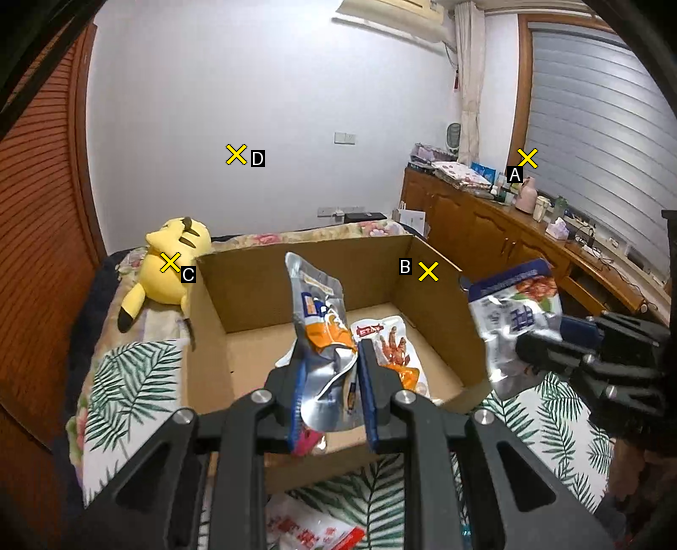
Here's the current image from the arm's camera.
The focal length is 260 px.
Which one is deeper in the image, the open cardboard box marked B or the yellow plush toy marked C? The yellow plush toy sits farther back.
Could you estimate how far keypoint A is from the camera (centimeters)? Roughly 137 cm.
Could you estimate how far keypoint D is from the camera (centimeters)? That's 157 cm.
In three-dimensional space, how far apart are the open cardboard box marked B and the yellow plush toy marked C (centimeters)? Around 71 cm.
